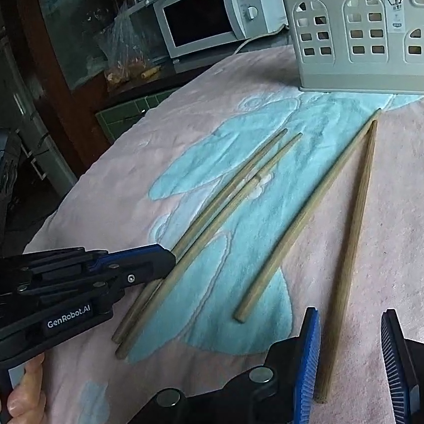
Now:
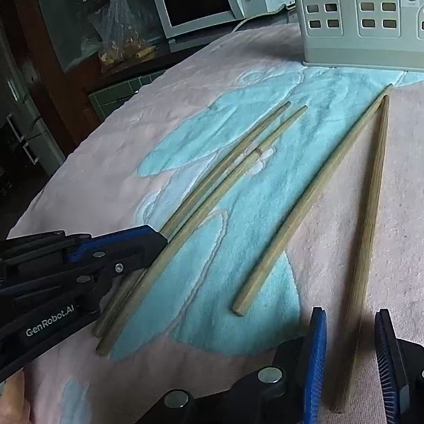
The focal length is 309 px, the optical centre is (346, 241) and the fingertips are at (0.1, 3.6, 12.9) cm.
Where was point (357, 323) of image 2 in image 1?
[339, 329]
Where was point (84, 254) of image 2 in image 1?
[100, 266]
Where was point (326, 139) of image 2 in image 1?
[318, 165]
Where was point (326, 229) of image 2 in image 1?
[316, 248]
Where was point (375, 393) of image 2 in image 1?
[354, 387]
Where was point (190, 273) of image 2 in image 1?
[198, 287]
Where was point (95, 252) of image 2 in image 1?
[110, 264]
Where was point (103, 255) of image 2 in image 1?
[117, 267]
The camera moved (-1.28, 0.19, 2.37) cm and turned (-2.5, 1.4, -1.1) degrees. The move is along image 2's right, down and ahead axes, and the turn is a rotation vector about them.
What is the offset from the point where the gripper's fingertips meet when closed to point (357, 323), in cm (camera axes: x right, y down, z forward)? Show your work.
Match in image 1: (339, 329)
Lens distortion: small
With the camera's turn undone = (339, 329) rotated by (2.5, -1.4, 1.1) degrees = (330, 314)
Shift in x = 330 - 357 = -27 px
Pixels from centre = 330 - 346 = -16 px
Depth = (focal length * move right - pixels from centre * move ahead) / shift = (309 * (-1.28) - (-16) * 2.37) / (-27) = (-395.52 - (-37.92)) / (-27) = -357.6 / (-27) = 13.2 cm
Right of the camera = (x - centre x) * depth / focal length = (357 - 346) * 13.2 / 309 = 0.5 cm
Down from the camera = (y - centre y) * depth / focal length = (323 - 241) * 13.2 / 309 = 3.5 cm
From the fingertips = (right, down, depth) - fingertips = (0.5, 3.5, 13.2) - (0.1, 3.6, 12.9) = (0.4, -0.1, 0.3) cm
Would closing now pinch that exact spot? yes
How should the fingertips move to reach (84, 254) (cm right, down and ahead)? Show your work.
Match in image 1: (100, 266)
Lens distortion: too large to triangulate
Depth ≈ 11.1 cm
Right of the camera ≈ -13.0 cm
Down from the camera ≈ 0.7 cm
From the fingertips = (right, down, depth) - fingertips = (-13.0, 0.7, 11.1) - (0.1, 3.6, 12.9) = (-13.1, -2.9, -1.8) cm
Would closing now pinch that exact spot? no
